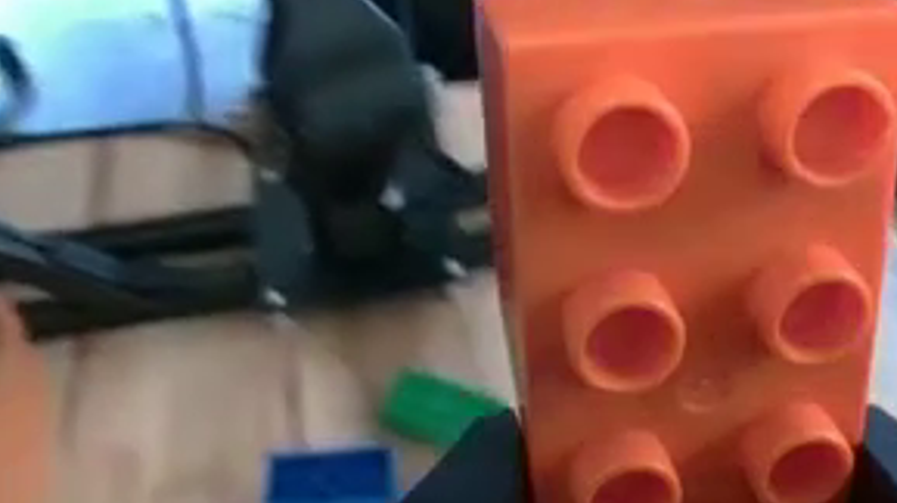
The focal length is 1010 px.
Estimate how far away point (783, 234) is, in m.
0.082
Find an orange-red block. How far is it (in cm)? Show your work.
Pixel: (693, 91)
Edges: (509, 328), (877, 301)
Span in the image = √((877 - 509)² + (328 - 301)²) = 369 px
Physical span ≈ 3.0 cm
Distance = focal length · physical span / span in the image = 1010 · 3.0 / 369 = 8.2 cm
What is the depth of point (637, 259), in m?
0.081
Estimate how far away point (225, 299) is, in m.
0.608
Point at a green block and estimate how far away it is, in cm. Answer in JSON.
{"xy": [429, 408], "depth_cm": 55.0}
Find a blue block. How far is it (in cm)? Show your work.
Pixel: (333, 485)
Edges: (267, 491), (397, 482)
Span in the image = √((397 - 267)² + (491 - 482)²) = 130 px
Physical span ≈ 6.6 cm
Distance = focal length · physical span / span in the image = 1010 · 6.6 / 130 = 51.3 cm
